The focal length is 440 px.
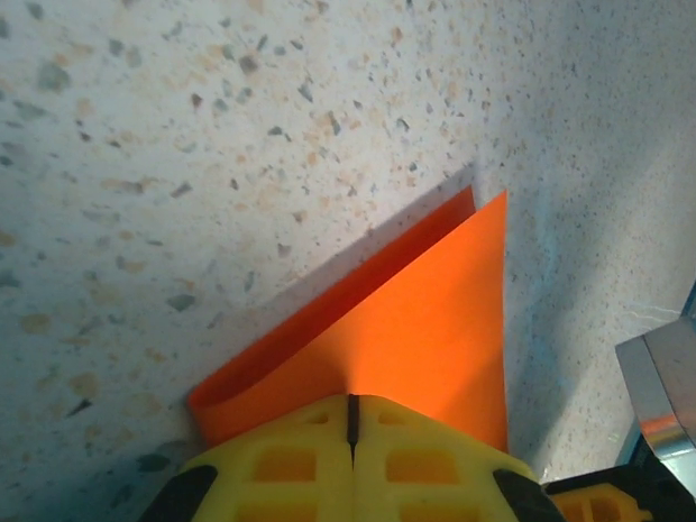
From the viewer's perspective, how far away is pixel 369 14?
0.090 m

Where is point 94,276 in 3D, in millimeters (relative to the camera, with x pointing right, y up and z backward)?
(-35, -2, -61)

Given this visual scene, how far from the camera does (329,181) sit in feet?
0.291

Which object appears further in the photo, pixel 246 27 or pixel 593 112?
pixel 593 112

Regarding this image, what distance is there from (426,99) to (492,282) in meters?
0.063

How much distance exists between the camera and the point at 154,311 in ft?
0.221

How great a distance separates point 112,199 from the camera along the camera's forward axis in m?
0.061

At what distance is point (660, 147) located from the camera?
29.6cm

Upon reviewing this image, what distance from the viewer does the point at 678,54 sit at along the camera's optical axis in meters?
0.293

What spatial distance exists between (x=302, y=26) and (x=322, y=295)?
0.052 meters

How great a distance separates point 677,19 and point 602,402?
250 millimetres

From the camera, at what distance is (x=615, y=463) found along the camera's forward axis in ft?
1.088

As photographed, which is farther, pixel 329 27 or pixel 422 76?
pixel 422 76

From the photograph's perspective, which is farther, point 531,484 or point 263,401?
point 263,401

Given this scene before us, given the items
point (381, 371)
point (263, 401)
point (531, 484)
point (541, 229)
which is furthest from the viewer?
point (541, 229)

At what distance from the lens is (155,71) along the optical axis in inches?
2.46

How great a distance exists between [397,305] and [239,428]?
0.046 m

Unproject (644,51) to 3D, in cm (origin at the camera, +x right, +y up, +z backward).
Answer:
(16.3, 11.5, -23.7)

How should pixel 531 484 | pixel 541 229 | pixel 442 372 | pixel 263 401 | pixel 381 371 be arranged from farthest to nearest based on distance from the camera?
pixel 541 229 > pixel 442 372 > pixel 381 371 > pixel 263 401 > pixel 531 484

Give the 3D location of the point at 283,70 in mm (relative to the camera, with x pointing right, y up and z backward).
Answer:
(-12, 34, -78)

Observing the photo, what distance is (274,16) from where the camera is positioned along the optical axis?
7.5cm

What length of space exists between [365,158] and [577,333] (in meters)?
0.177
